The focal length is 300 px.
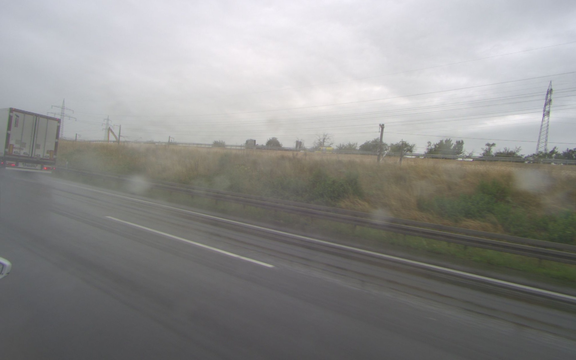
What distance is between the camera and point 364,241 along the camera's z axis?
1152 centimetres

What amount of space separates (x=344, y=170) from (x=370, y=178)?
207 cm

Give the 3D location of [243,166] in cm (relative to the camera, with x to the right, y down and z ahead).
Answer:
(-351, -163, 2282)

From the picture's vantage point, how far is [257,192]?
1816 centimetres

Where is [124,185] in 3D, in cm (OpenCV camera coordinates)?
(-1190, -20, 2133)

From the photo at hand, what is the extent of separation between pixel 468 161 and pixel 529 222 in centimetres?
5425

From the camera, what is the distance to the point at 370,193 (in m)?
16.6

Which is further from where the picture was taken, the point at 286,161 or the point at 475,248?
the point at 286,161

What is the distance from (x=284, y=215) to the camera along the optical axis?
13.9m

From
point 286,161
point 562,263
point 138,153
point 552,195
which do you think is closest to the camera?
point 562,263

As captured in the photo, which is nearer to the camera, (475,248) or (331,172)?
(475,248)

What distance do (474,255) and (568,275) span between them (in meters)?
2.32

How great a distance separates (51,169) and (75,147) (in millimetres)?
1902

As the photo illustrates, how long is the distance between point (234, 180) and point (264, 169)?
7.34 feet

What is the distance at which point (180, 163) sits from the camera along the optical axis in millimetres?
26106

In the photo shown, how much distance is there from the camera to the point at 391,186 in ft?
56.4

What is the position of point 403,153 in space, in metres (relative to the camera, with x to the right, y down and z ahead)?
(25.82, -7.51, 66.67)

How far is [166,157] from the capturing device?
28.3 meters

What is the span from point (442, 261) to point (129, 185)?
2003 centimetres

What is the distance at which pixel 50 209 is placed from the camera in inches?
744

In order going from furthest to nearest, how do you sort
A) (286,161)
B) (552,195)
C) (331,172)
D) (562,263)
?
(286,161) > (331,172) > (552,195) > (562,263)

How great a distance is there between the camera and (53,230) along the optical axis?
17393 millimetres

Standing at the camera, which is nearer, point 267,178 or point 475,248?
point 475,248
